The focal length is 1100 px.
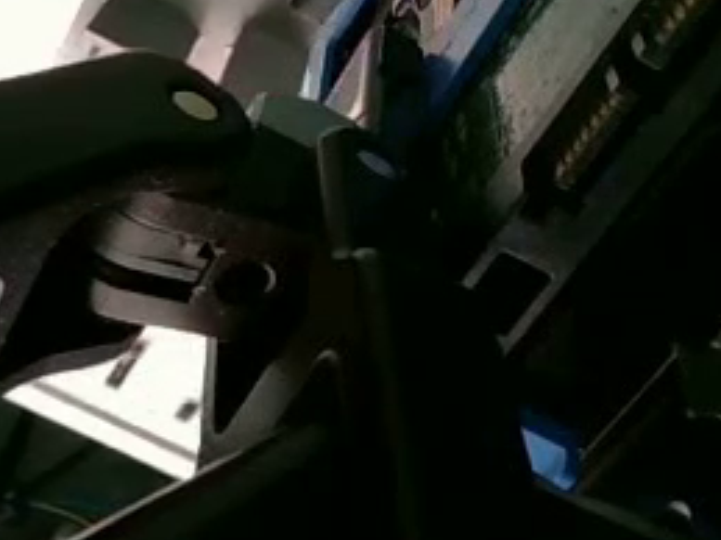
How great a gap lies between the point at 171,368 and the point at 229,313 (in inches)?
18.04

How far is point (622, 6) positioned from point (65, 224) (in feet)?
0.199

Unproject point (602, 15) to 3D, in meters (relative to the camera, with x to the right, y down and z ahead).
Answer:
(0.026, -0.028, 0.118)

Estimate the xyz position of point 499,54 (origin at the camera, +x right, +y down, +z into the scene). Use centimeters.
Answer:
(1.8, -2.8, 14.3)

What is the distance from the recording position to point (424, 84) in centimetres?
15.7

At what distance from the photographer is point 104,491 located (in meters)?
1.667

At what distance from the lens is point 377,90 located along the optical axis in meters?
0.158

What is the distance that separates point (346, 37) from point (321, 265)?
4.85 inches

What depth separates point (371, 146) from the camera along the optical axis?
12.4 cm

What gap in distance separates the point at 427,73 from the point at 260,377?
0.064 m

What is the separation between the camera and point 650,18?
11.1cm

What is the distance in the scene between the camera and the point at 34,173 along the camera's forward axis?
91 millimetres

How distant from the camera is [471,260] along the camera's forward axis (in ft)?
0.407

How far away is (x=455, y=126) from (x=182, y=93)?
47 millimetres

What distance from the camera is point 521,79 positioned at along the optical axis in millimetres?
132

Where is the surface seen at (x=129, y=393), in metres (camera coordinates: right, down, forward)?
(-0.118, 0.063, 0.575)

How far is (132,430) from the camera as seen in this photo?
0.589m
